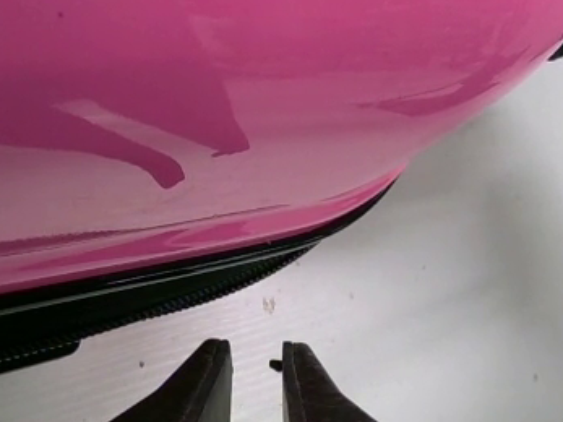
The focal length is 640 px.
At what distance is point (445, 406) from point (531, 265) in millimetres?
114

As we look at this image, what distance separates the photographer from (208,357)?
0.126 meters

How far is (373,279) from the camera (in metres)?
0.329

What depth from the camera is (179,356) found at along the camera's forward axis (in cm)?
26.8

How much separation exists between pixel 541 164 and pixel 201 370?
35.8cm

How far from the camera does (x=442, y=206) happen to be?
0.366 meters

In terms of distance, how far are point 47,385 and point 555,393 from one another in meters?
0.291

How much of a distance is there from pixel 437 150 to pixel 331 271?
109mm

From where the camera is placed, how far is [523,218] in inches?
15.60

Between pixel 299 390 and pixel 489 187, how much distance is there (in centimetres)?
31.2

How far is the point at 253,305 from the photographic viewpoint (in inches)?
11.48

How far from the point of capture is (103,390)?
0.249 meters

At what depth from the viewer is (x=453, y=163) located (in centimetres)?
37.9

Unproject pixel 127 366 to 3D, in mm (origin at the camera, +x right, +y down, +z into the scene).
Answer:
(-64, 64, 256)

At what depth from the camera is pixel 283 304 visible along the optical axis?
0.299 metres

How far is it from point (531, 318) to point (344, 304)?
136 mm

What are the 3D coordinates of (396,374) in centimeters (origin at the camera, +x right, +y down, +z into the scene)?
(5.9, 8.4, 32.0)

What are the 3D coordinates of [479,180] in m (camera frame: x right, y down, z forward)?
(0.119, -0.017, 0.386)
